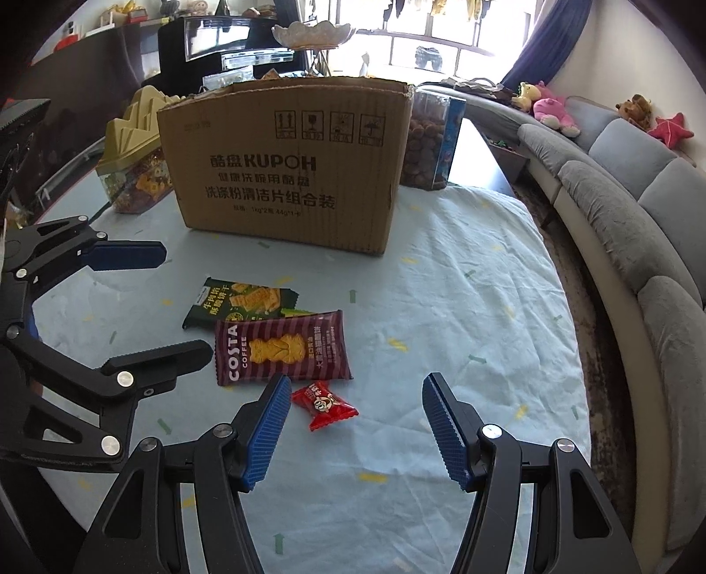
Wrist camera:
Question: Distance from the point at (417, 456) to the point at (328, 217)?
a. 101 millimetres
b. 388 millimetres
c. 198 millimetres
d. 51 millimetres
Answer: c

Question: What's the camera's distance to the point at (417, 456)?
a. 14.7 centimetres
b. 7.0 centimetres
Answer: a

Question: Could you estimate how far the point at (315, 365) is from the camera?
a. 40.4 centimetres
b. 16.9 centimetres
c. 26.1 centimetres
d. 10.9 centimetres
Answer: b

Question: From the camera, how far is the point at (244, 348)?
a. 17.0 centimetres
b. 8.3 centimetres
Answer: a

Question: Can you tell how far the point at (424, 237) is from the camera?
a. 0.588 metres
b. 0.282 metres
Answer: b

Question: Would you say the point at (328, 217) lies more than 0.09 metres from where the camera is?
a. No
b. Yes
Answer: b

